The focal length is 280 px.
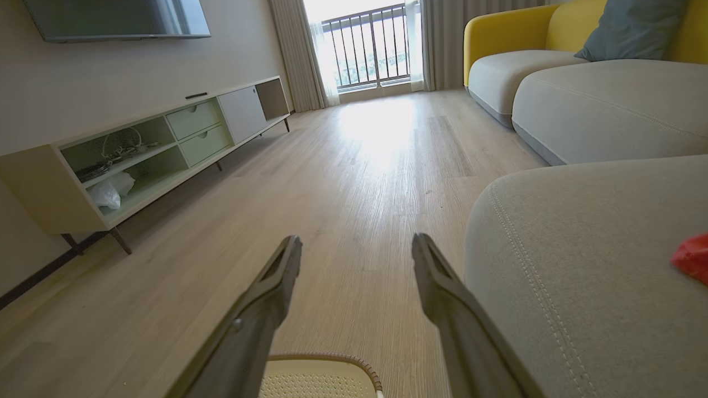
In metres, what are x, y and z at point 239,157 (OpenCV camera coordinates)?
(-0.897, -0.322, 2.150)

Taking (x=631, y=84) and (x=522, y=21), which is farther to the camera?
(x=522, y=21)

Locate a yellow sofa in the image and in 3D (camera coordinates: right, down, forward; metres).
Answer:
(511, 25), at (1.217, -1.341, 2.082)

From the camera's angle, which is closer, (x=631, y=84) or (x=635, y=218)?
(x=635, y=218)

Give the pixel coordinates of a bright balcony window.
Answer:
(368, 47)

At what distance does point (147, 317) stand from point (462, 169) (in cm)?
128.3

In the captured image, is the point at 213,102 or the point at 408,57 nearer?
the point at 213,102

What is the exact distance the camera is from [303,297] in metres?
0.762

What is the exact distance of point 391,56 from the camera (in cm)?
322.8

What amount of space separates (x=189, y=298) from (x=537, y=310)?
0.913 m

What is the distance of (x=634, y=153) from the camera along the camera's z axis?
24.87 inches

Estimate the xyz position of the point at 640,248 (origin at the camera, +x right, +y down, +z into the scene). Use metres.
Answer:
(0.275, 0.047, 0.255)

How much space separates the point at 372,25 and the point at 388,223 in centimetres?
290.9

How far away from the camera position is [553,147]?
102.1cm

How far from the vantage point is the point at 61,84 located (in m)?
1.140

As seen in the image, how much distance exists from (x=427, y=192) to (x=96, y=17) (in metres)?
1.720

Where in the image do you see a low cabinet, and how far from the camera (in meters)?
(137, 159), 1.194 meters

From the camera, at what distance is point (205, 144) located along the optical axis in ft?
5.105

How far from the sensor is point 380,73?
3328 millimetres

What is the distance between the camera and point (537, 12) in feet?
6.509
